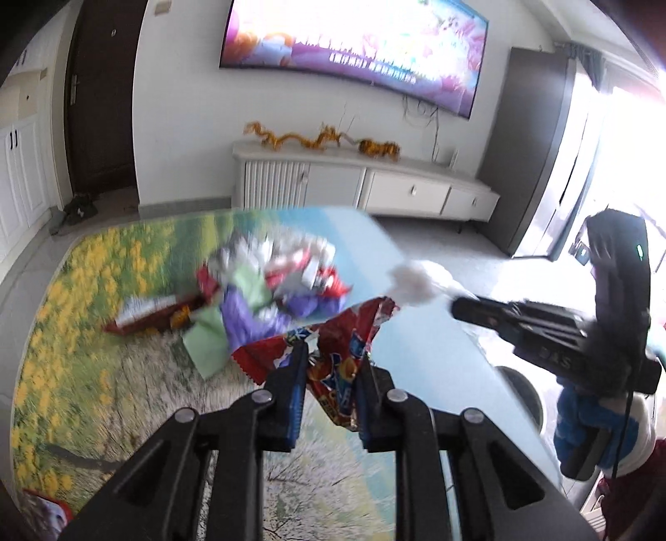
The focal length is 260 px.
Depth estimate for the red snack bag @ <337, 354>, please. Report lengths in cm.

11.5 centimetres

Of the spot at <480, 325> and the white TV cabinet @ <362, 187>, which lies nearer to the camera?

The spot at <480, 325>

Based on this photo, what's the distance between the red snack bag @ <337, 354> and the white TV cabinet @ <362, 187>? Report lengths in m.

1.254 metres

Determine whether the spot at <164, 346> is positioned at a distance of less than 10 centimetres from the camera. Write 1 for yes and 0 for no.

0

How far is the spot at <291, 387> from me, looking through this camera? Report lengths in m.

0.088 metres

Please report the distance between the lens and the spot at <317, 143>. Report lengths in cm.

117.6 centimetres

